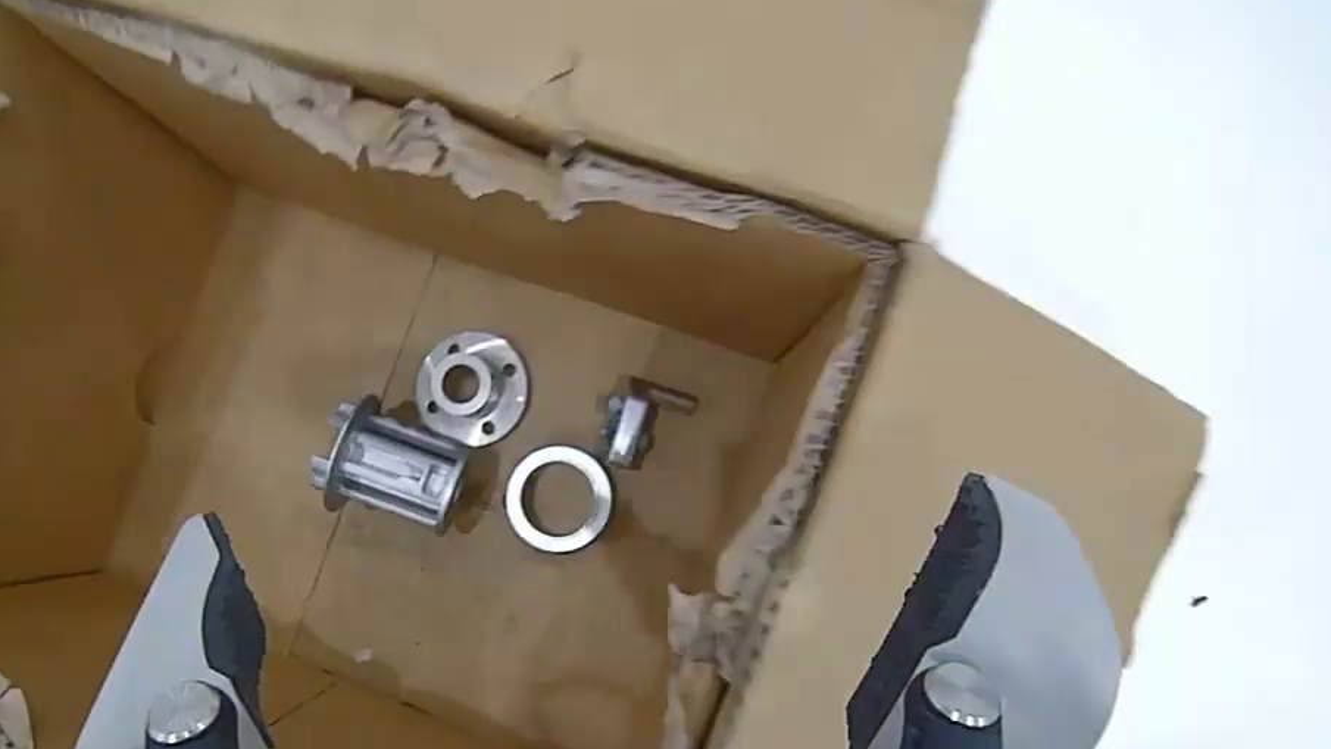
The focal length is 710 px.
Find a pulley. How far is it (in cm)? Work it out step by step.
Position in the image: (390, 471)
Endpoints: (332, 446), (457, 496)
Size in the image = sqrt((457 - 332)**2 + (496 - 446)**2) = 135 px
True size ~ 5.9 cm
Distance = focal length * true size / size in the image = 710 * 5.9 / 135 = 31.0 cm
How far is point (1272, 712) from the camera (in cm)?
31.1
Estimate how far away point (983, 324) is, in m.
0.182
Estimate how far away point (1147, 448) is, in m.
0.197
